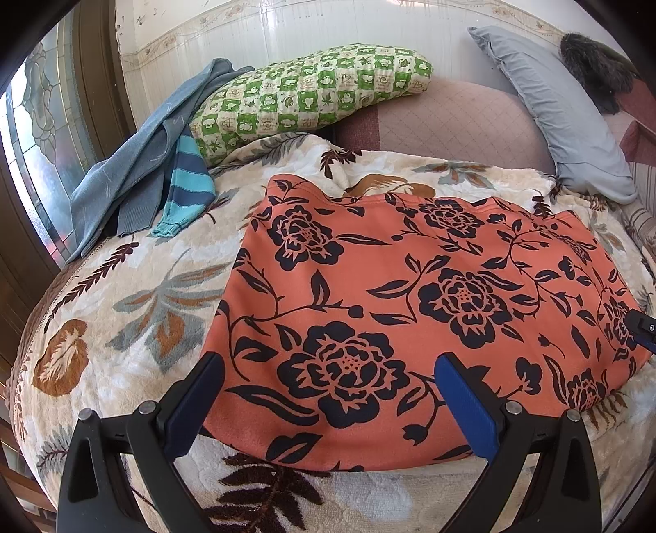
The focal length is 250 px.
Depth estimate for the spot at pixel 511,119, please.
15.1 inches
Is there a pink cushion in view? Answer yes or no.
yes
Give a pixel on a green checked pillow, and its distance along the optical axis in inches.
311,94, 14.7 inches
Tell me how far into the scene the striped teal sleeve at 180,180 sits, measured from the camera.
14.7 inches
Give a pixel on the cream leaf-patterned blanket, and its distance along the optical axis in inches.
123,311, 8.6 inches
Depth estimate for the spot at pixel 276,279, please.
8.1 inches
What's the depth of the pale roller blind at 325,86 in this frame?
no pale roller blind in view
